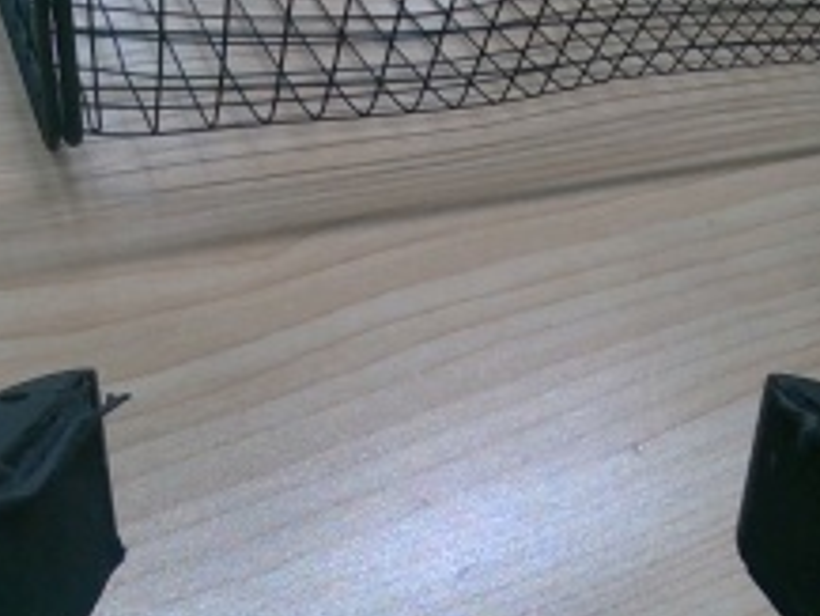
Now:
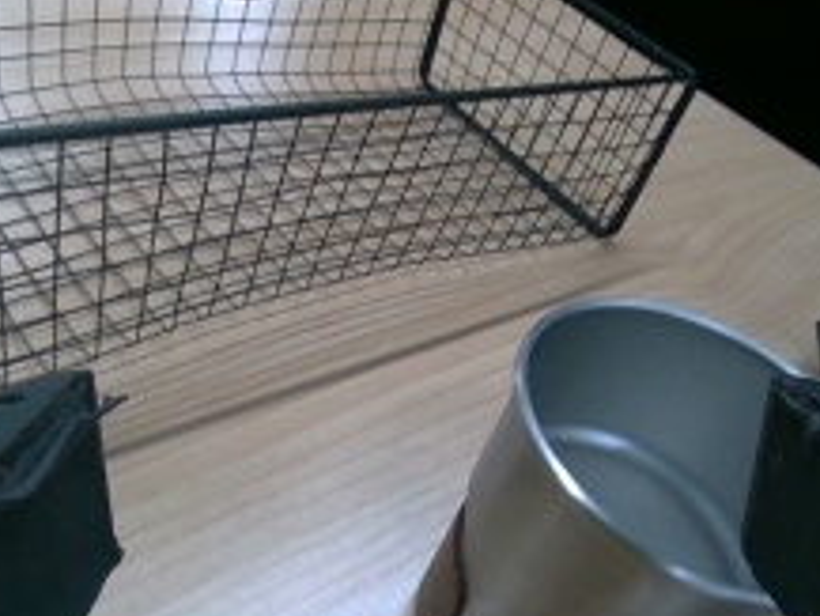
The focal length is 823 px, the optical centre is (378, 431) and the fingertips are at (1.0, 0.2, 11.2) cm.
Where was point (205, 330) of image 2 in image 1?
[624, 93]
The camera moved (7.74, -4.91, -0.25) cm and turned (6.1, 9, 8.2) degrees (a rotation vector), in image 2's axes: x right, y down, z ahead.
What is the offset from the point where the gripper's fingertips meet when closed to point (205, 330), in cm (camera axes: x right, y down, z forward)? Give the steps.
Match in image 1: (624, 93)
Lens distortion: small
Corrected for the turn = (624, 93) rotated by (-6.1, -9, -8.2) degrees = (441, 179)
Parallax in x = 441 - 205 = 236 px
Pixels from centre = 441 - 378 = 63 px
Depth = (focal length * move right - pixels from centre * move ahead) / parallax = (823 * 7.74 - 63 * (-0.25)) / 236 = (6370.02 - (-15.75)) / 236 = 6385.77 / 236 = 27.1 cm
Right of the camera = (x - centre x) * depth / focal length = (205 - 378) * 27.1 / 823 = -5.7 cm
Down from the camera = (y - centre y) * depth / focal length = (330 - 431) * 27.1 / 823 = -3.3 cm
From the fingertips = (right, down, depth) - fingertips = (-5.7, -3.3, 27.1) - (1.0, 0.2, 11.2) = (-6.7, -3.5, 15.9) cm
Between the fingers? no
